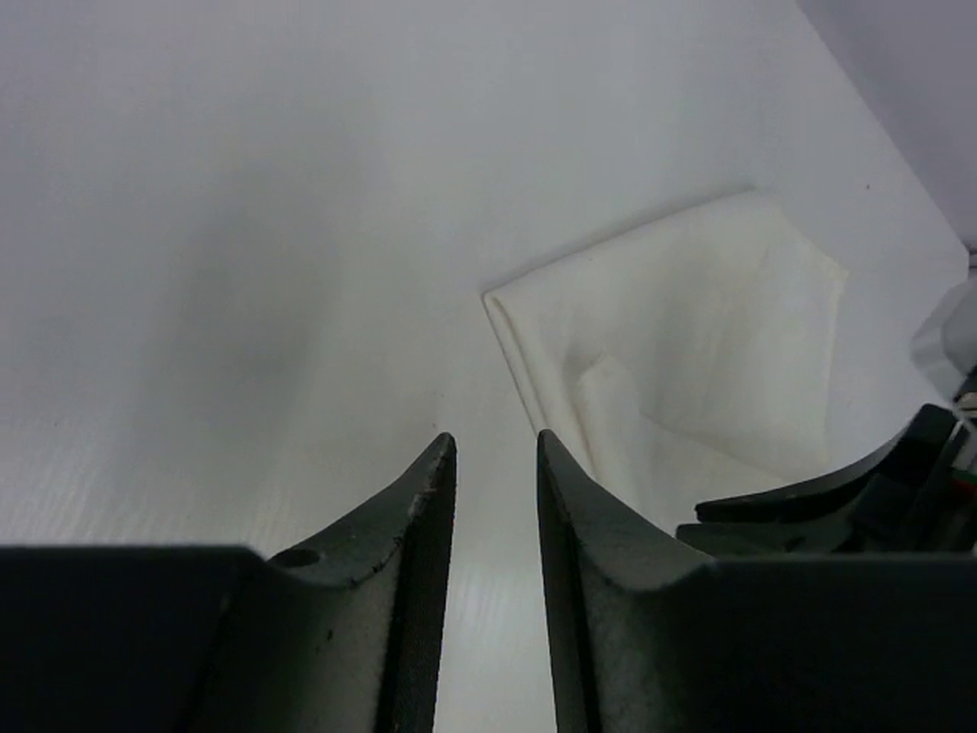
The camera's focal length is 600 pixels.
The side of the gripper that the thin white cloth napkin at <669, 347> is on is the right.
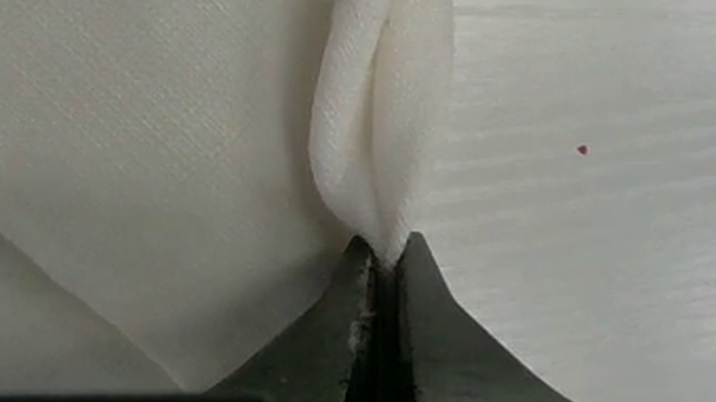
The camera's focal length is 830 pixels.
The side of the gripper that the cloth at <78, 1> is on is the left.
